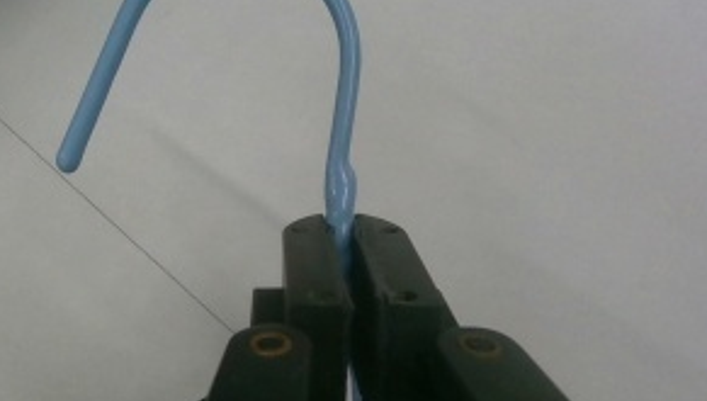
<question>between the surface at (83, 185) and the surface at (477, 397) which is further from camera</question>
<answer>surface at (83, 185)</answer>
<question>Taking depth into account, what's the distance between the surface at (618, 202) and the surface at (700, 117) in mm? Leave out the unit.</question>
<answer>47</answer>
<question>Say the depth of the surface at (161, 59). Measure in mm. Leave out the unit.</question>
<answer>199</answer>
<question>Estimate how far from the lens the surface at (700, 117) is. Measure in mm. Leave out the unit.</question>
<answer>200</answer>
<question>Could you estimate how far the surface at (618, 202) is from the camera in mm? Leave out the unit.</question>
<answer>185</answer>
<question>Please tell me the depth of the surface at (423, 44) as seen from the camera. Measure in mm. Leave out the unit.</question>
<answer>207</answer>
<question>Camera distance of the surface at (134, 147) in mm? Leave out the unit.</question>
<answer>183</answer>
